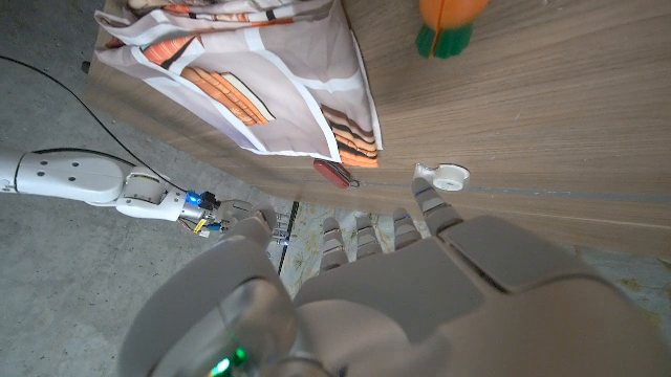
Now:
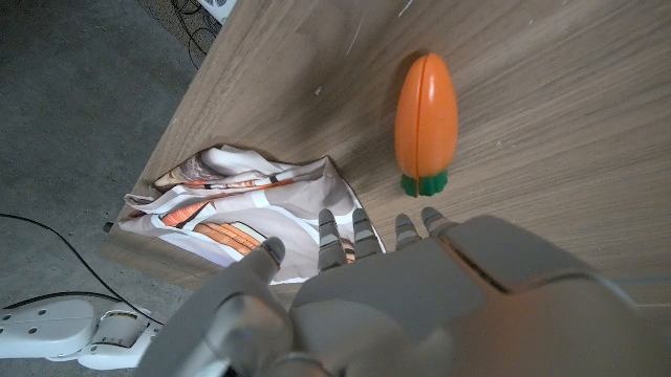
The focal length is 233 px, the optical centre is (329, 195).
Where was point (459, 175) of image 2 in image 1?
[483, 45]
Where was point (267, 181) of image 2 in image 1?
[263, 17]
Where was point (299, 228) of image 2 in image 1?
[295, 93]
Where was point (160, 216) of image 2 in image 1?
[142, 48]
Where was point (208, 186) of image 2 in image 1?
[193, 16]
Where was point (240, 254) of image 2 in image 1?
[233, 116]
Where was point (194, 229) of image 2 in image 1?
[182, 74]
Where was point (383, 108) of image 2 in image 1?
out of view
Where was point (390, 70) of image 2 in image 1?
out of view
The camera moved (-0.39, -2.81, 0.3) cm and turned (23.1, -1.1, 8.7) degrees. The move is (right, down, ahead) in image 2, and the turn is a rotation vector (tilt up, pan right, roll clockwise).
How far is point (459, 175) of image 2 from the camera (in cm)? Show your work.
Same point in image 1: (483, 45)
Lens distortion: small, but non-square pixels can throw off triangulation
Estimated depth ≈ 20.4 cm
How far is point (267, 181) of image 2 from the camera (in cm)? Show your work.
Same point in image 1: (263, 17)
Lens distortion: small, but non-square pixels can throw off triangulation
Estimated depth ≈ 23.4 cm
